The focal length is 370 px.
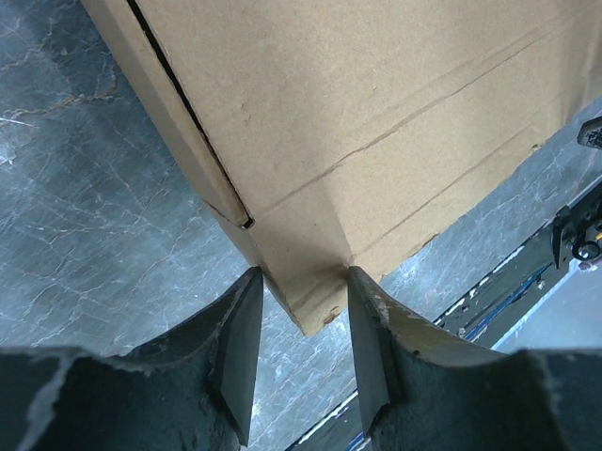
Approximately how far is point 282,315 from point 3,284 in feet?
0.483

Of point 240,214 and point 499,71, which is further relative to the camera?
point 499,71

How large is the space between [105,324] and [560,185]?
421 mm

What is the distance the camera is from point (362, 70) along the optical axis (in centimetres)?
11.6

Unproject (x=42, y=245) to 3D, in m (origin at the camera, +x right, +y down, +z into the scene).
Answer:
(-0.113, 0.009, 0.155)

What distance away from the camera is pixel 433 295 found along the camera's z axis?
0.327 metres

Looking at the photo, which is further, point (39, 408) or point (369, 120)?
point (369, 120)

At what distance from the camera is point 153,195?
6.75 inches

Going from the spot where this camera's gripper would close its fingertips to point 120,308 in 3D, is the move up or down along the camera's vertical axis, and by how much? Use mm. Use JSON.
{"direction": "down", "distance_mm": 23}

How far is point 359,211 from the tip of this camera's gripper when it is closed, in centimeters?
3.5

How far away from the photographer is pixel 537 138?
0.182m

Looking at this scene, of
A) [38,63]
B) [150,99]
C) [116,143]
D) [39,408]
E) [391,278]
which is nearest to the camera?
[39,408]

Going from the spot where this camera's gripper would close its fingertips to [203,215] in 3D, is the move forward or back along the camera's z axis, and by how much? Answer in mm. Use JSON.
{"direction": "forward", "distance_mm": 39}

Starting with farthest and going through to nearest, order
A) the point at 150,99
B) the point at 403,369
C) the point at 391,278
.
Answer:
the point at 391,278, the point at 150,99, the point at 403,369

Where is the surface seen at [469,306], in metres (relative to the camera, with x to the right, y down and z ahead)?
(0.165, 0.083, 0.370)

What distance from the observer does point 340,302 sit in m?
0.149

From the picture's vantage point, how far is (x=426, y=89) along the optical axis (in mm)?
131

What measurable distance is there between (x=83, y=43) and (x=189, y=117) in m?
0.077

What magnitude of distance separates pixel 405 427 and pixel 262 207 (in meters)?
0.072

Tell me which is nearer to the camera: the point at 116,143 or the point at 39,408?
the point at 39,408

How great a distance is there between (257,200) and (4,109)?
10.3 cm

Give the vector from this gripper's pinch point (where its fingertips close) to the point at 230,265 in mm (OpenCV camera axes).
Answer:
(-40, 4, 58)

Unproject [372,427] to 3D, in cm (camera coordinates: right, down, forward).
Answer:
(1.6, 4.9, 8.7)

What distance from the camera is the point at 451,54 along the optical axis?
13.1 cm

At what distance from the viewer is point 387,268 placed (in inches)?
6.13

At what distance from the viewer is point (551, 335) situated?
0.519m

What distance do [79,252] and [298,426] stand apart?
0.223 m
